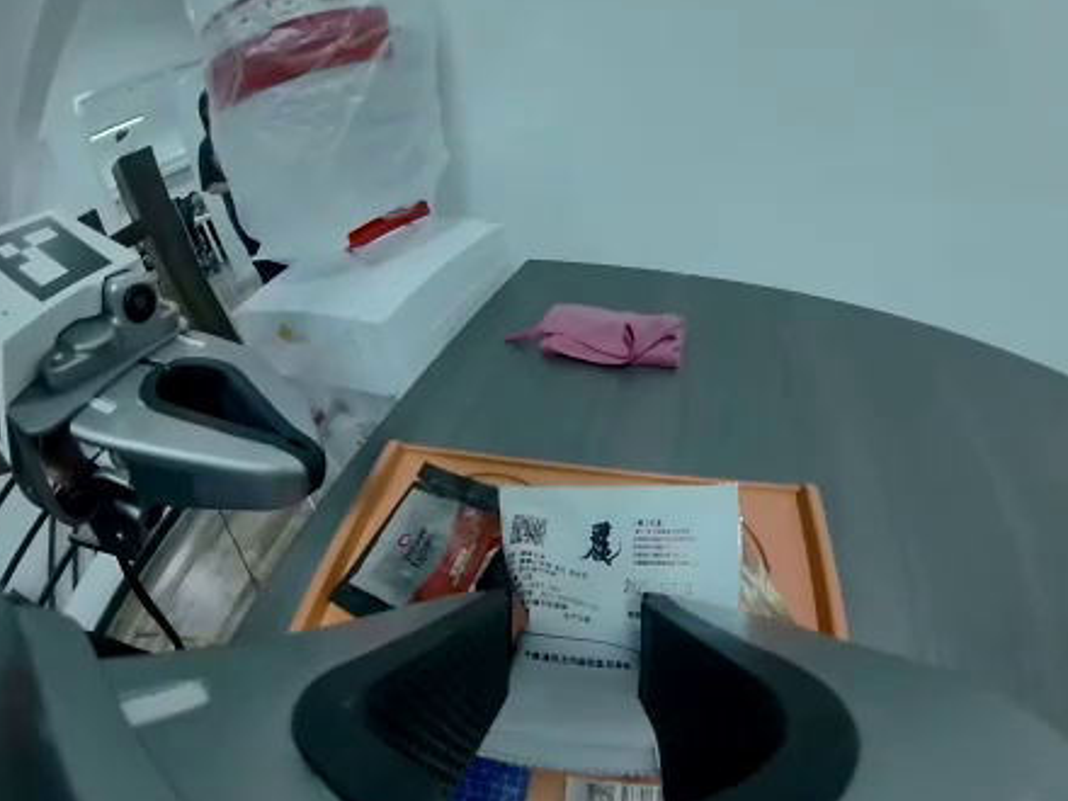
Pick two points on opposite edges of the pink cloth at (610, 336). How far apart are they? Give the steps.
Physical size ~ 16.1 cm
Edge pixels: (531, 328), (681, 344)
Size in pixels = sqrt((681 - 531)**2 + (344 - 328)**2) = 151 px
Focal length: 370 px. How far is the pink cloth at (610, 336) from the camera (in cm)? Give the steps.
Distance = focal length * physical size / size in pixels = 370 * 16.1 / 151 = 39.5 cm
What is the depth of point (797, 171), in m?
0.379
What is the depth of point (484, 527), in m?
0.173
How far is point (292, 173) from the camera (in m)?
0.255
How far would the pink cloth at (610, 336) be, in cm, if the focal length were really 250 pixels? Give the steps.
Distance = focal length * physical size / size in pixels = 250 * 16.1 / 151 = 26.7 cm
